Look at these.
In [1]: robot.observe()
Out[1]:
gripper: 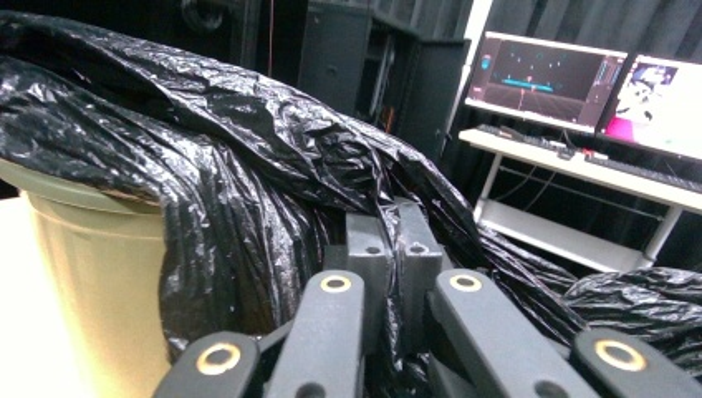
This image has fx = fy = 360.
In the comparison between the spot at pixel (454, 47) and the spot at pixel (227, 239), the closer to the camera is the spot at pixel (227, 239).
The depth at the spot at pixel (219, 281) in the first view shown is 0.1 m.
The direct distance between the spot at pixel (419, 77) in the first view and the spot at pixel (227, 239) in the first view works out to 2.0 m.
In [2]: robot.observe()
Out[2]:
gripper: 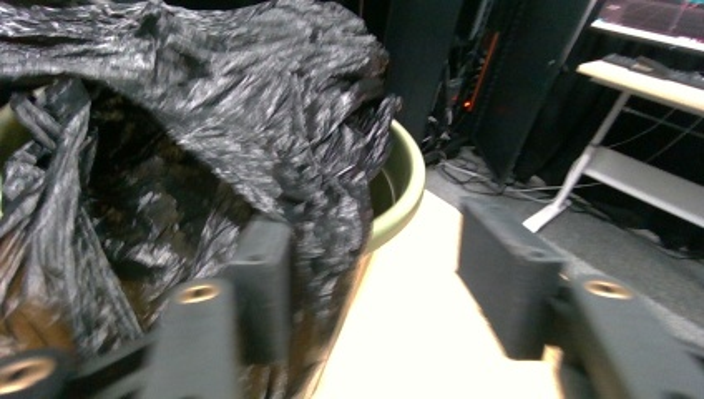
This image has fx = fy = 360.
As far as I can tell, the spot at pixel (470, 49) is 1.9 m from the camera.
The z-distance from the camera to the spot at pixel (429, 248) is 0.5 m.
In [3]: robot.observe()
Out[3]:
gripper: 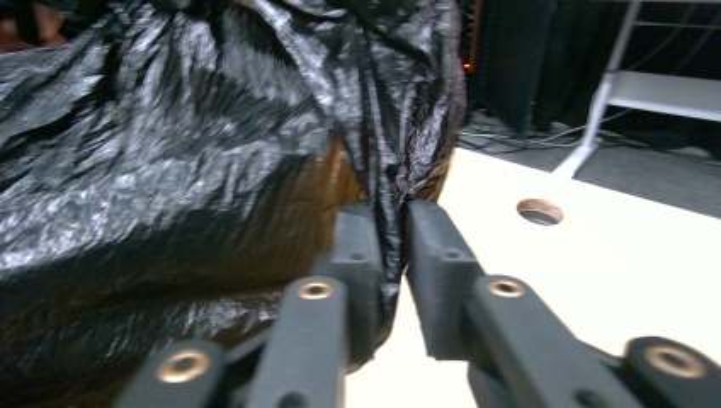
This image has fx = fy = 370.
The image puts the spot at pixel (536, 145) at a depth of 1.8 m.
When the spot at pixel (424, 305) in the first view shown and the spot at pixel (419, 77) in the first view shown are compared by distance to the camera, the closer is the spot at pixel (424, 305) in the first view shown.
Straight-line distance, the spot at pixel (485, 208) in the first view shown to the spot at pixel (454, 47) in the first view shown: 0.8 m.
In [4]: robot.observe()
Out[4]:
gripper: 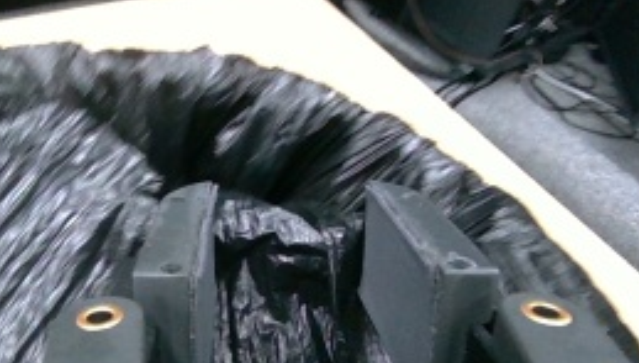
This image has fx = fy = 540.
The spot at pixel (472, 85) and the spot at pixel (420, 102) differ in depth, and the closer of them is the spot at pixel (420, 102).
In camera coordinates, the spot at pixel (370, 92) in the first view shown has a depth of 2.1 m.
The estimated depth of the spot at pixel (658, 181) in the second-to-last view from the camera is 1.5 m.
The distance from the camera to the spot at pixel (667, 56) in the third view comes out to 1.6 m.
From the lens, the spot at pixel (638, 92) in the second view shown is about 1.2 m away.
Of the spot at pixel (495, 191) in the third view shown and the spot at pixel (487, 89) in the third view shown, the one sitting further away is the spot at pixel (487, 89) in the third view shown.
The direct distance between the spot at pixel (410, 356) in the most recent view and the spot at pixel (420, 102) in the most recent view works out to 0.5 m.
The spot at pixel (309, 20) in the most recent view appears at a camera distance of 0.6 m.
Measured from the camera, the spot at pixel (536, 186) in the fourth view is 0.5 m away.
